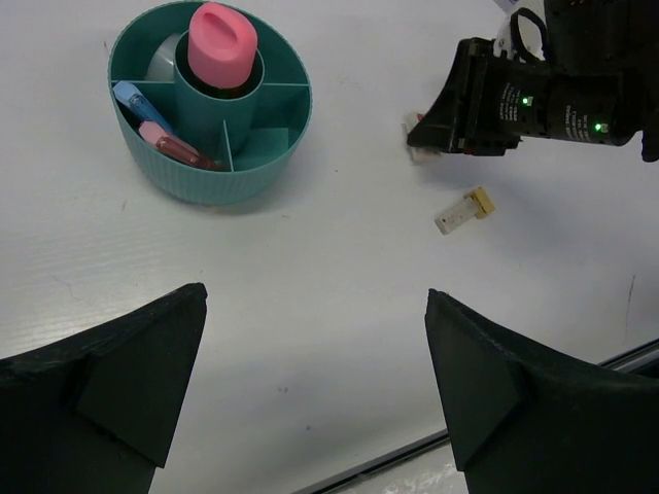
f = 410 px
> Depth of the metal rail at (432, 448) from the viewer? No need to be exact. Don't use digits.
three hundred eighty-three millimetres
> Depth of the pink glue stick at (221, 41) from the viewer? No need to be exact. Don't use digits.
two hundred forty-eight millimetres
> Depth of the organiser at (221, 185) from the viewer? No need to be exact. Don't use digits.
three hundred six millimetres
